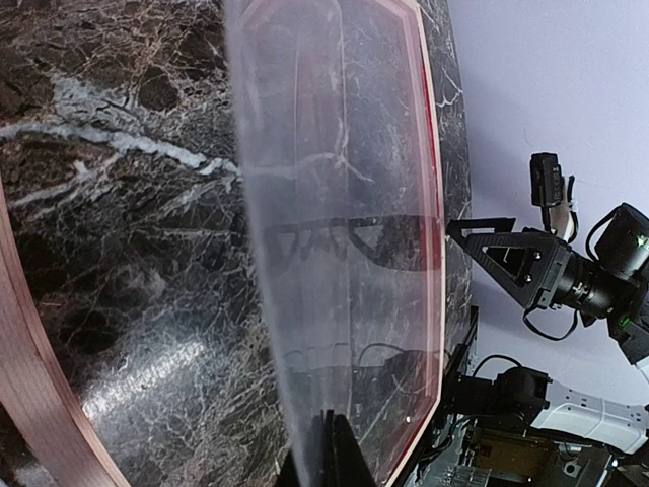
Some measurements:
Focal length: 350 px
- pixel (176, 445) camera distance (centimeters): 11.8
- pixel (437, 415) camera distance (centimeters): 42.8
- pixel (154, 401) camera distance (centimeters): 11.1
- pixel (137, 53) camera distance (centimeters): 9.6
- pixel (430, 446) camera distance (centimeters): 43.1
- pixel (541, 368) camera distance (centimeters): 58.8
